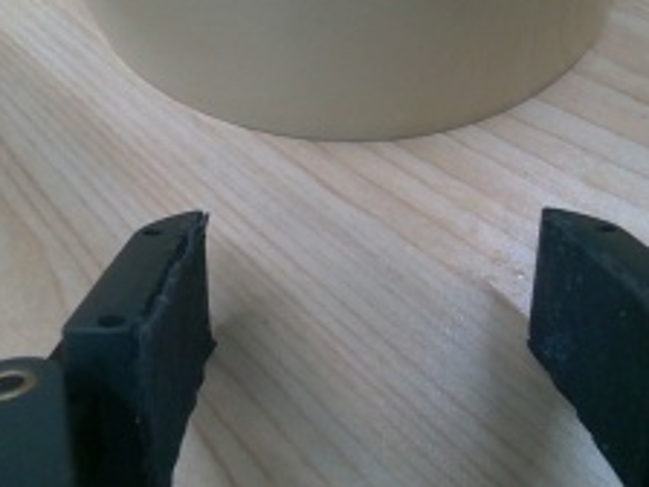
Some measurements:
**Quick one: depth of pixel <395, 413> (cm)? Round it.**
10 cm

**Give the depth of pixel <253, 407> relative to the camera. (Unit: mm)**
103 mm

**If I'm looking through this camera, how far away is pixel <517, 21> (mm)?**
108 mm

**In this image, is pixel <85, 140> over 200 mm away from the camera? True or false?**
false

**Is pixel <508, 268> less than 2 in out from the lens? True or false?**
false

